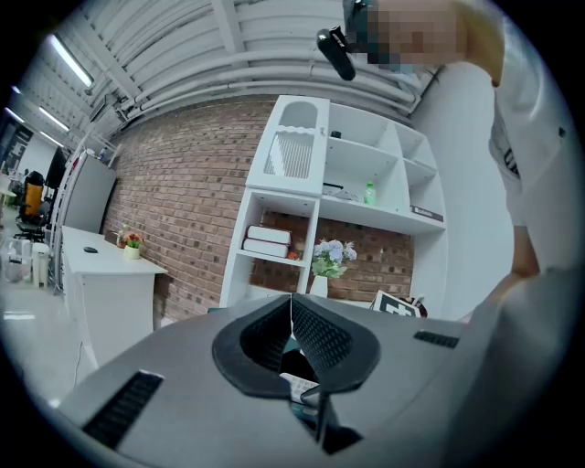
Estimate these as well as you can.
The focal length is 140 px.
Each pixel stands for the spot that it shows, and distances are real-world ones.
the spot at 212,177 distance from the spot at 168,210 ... 44.5 centimetres
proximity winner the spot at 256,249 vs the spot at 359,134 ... the spot at 256,249
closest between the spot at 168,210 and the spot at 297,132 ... the spot at 297,132
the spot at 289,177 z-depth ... 51.4 centimetres
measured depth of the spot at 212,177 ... 89.8 centimetres
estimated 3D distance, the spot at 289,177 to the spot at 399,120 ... 159.8 centimetres
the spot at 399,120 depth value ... 100.1 centimetres
